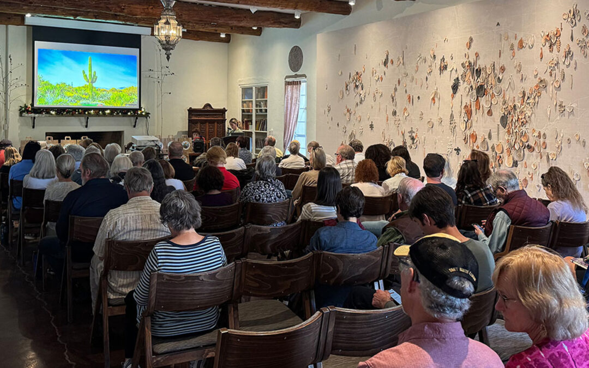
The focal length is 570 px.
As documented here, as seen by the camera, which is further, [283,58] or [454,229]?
[283,58]

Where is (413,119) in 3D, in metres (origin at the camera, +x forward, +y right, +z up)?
(9.31, 1.95, 1.06)

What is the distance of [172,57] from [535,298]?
14.9 meters

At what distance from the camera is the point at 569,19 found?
21.8 feet

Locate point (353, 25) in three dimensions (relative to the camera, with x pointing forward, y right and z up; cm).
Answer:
(1102, 115, 308)

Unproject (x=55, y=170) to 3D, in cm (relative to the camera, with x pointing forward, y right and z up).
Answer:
(583, -247, 14)

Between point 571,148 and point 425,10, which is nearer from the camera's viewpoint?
point 571,148

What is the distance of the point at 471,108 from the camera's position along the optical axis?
815cm

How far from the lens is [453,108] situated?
8469mm

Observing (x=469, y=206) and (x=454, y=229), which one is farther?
(x=469, y=206)

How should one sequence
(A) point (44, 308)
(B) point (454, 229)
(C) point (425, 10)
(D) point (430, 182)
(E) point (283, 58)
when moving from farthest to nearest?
(E) point (283, 58) → (C) point (425, 10) → (D) point (430, 182) → (A) point (44, 308) → (B) point (454, 229)

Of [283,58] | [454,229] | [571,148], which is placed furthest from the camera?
[283,58]

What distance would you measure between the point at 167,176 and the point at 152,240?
7.92ft

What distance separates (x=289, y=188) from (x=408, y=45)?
3.63 m

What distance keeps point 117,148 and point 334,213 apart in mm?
3510

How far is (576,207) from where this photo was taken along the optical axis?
443 centimetres

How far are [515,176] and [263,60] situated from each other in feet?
36.2

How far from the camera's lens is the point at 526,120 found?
23.9 ft

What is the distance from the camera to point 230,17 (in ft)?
40.4

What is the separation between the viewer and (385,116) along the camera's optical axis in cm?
1001

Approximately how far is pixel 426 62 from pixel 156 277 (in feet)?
24.3

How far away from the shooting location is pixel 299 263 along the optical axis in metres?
2.87

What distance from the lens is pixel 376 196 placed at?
5.21m
